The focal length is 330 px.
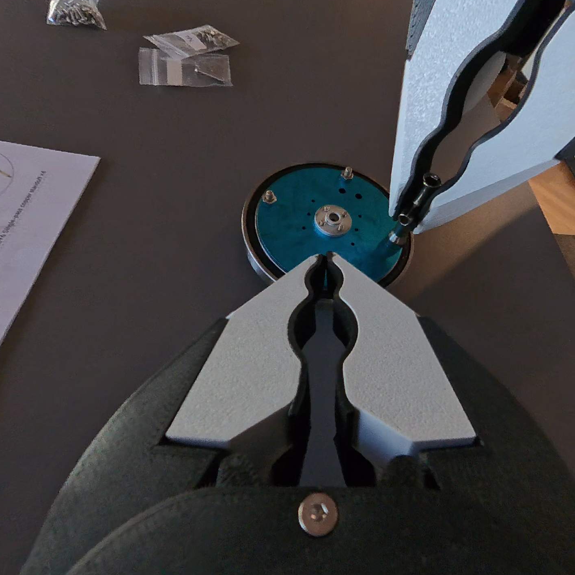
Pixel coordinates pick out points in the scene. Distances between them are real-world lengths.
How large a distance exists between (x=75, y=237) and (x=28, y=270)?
2.6cm

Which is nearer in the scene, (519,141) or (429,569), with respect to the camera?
(429,569)

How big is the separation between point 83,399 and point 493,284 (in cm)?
22.9

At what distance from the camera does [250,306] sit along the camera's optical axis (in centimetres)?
10.3

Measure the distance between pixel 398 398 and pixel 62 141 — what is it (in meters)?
0.244

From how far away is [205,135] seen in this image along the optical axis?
0.232 metres

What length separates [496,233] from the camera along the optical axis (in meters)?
0.217

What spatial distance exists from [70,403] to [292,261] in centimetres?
11.1

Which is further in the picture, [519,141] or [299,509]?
[519,141]

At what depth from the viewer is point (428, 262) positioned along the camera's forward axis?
20.0cm

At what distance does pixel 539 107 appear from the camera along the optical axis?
9.2 centimetres

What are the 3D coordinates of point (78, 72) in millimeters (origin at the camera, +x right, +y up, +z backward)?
(-141, 151, -248)

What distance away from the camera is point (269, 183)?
0.184 meters

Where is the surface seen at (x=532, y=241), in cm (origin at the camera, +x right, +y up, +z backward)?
(18.0, 3.4, -21.6)

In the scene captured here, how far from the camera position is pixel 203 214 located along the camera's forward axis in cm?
20.2

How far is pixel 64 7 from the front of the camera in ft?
0.881

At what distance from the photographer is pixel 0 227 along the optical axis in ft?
0.609

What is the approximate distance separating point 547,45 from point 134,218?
196 mm

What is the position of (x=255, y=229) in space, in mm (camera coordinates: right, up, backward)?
(-14, 30, -170)

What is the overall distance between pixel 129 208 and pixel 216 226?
48mm
